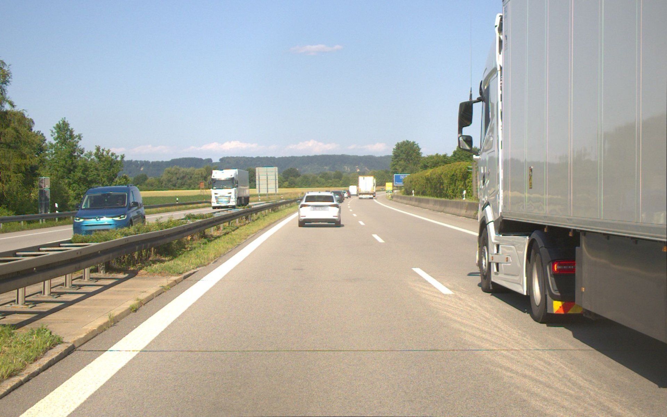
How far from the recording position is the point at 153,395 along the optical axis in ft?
28.3

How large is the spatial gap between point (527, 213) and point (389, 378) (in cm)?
535

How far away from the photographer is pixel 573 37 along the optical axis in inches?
457

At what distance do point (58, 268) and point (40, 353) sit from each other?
4148mm

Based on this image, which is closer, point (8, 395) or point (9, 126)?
point (8, 395)

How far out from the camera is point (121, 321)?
13.0 m

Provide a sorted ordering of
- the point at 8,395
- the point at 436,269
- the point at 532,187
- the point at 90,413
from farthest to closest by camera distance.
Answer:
the point at 436,269, the point at 532,187, the point at 8,395, the point at 90,413

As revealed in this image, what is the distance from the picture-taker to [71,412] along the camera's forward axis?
313 inches

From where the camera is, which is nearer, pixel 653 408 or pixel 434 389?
pixel 653 408

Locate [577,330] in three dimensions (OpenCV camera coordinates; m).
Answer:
(2.48, 1.26, 11.97)

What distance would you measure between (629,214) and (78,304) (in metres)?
7.27

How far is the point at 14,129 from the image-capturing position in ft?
225

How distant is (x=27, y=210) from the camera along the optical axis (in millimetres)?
72151

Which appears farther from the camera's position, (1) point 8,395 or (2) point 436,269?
(2) point 436,269

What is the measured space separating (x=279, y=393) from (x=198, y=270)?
12.0 m

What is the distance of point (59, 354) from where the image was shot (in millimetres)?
10310

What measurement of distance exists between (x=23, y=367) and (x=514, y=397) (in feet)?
12.4

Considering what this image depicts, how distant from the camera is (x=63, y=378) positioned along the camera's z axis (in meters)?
9.41

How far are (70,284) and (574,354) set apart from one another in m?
8.57

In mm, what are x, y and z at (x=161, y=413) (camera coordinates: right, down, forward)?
(-1136, 1390, 7965)

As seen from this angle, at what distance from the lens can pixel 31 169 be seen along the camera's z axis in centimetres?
6998

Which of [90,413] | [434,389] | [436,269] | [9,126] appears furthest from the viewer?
[9,126]

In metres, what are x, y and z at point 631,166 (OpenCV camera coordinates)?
(2.38, -0.30, 9.44)
